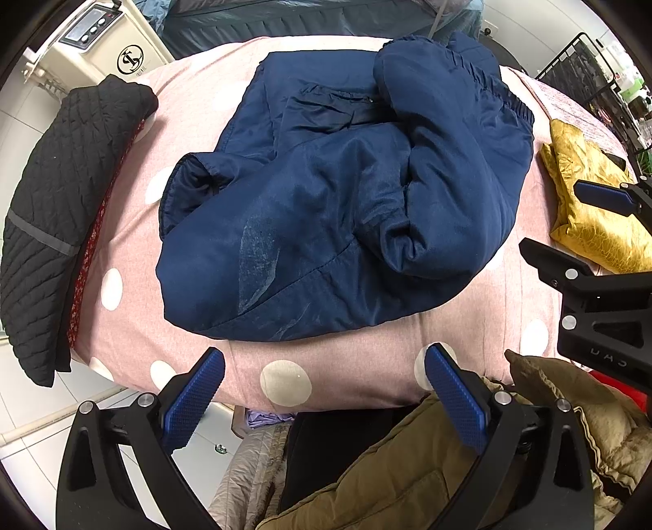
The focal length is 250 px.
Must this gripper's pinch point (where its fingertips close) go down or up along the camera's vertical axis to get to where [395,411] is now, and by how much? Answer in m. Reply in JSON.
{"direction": "down", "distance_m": 0.165}

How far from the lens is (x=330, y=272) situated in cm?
19.4

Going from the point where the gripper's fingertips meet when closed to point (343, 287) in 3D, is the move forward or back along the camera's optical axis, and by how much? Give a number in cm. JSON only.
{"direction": "forward", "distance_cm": 7.0}

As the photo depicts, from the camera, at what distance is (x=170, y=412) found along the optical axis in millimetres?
63

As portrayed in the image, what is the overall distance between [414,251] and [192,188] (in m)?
0.282

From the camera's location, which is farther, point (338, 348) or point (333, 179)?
point (338, 348)

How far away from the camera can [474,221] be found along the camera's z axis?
13.6cm

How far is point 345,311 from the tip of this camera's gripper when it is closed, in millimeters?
87

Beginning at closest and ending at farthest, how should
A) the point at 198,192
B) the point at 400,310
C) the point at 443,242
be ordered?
the point at 443,242
the point at 400,310
the point at 198,192

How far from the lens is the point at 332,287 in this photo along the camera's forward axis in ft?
0.660

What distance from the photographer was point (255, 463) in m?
0.493

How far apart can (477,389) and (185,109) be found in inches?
20.55

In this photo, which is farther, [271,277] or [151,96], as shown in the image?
[151,96]

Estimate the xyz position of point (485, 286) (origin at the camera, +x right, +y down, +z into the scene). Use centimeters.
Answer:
(22.5, 1.7, 29.9)

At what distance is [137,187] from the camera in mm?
322

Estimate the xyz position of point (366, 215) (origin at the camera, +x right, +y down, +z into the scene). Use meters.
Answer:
(0.028, -0.039, 0.163)

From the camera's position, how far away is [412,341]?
0.304 meters

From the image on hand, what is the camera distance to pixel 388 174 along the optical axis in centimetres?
16.0

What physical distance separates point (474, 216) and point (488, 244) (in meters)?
0.026

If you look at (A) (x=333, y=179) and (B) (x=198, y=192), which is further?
(B) (x=198, y=192)

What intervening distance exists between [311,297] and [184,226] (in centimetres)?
11.9

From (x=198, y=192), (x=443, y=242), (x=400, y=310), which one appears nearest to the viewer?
(x=443, y=242)

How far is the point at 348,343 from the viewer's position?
306mm

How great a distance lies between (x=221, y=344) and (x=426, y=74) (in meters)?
0.388

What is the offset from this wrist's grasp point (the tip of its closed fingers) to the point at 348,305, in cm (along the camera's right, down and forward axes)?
(2.0, -0.9, 8.0)

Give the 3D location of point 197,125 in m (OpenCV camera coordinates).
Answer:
(-0.210, -0.247, 0.322)

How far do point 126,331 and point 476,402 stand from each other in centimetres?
44.5
